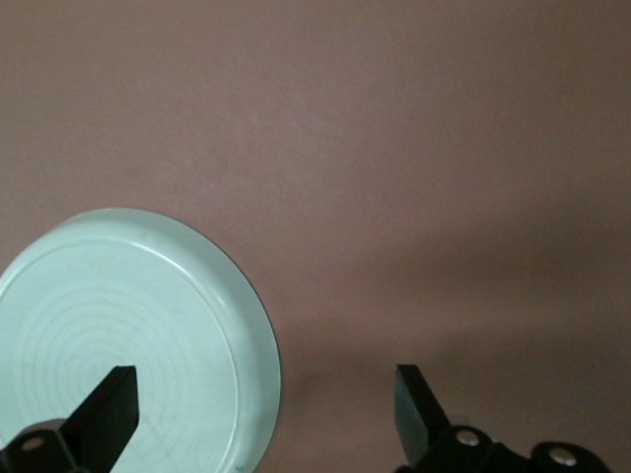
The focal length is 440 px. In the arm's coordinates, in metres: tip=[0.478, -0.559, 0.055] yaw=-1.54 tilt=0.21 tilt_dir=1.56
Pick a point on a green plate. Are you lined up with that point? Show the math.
Green plate: at (122, 287)
Spot straight below the gripper: (299, 320)
Offset right in the picture ~ -0.089 m
Offset up in the picture ~ 0.020 m
Picture right, in the arm's axes = (cos(yaw), sin(yaw)) = (cos(-1.54), sin(-1.54)) = (0.031, -1.000)
Picture up, in the arm's axes = (-sin(yaw), cos(yaw)) = (1.000, 0.031)
Move = offset right * picture right + offset up * picture up = -0.089 * (0.031, -1.000) + 0.020 * (1.000, 0.031) = (0.017, 0.090) m
Target = tip + move = (0.478, -0.559) + (0.017, 0.090) = (0.495, -0.469) m
Distance to move = sqrt(0.017**2 + 0.090**2) = 0.092 m
Lined up (within 0.02 m)? 0.092 >= 0.02, so no
